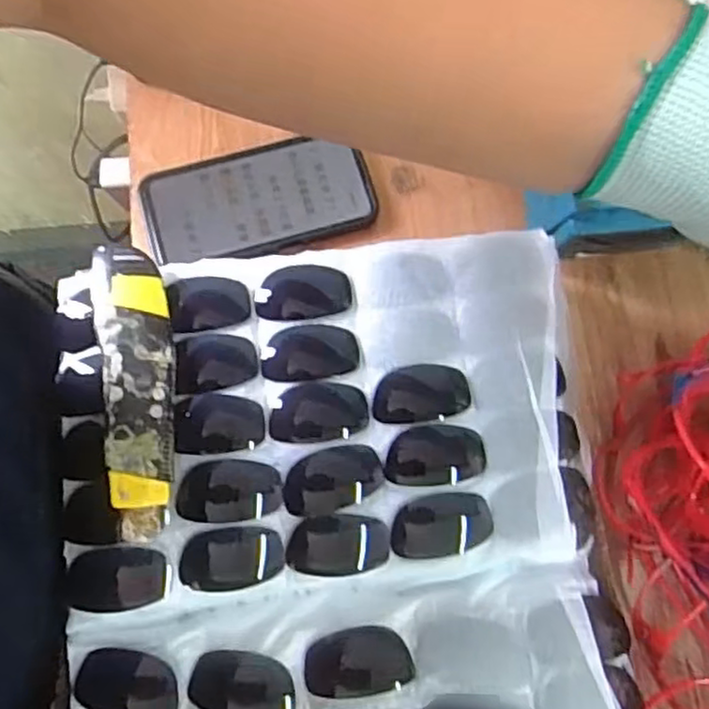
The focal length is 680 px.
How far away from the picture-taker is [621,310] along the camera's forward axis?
0.501 metres

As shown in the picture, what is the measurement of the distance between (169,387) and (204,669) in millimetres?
156

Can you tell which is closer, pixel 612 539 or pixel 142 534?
pixel 142 534

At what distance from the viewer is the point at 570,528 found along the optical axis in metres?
0.371

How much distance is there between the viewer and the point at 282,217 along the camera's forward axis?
49.3cm

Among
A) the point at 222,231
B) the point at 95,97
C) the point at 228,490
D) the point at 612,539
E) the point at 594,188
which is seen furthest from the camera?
the point at 95,97

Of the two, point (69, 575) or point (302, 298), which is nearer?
point (69, 575)

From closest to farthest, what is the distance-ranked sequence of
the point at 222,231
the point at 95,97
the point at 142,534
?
the point at 142,534 < the point at 222,231 < the point at 95,97

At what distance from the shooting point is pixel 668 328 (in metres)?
0.503

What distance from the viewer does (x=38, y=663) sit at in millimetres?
369

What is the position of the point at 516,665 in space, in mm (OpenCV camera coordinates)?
(83, 160, 352)

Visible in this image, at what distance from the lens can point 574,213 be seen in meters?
0.423

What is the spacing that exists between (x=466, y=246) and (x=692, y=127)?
22.0 cm

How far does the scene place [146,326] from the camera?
14.46 inches

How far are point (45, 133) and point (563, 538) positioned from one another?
85.2 cm

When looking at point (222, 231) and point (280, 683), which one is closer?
point (280, 683)

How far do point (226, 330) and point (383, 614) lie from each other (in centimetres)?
17.7

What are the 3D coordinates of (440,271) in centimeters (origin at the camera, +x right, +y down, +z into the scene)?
(5.1, -4.9, 40.3)

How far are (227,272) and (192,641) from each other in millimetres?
202

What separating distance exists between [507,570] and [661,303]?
0.246 metres

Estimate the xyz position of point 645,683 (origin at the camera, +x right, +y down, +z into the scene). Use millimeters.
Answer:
(168, 190, 395)

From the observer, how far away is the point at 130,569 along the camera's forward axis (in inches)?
15.19

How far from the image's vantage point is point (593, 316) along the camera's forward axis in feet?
1.631
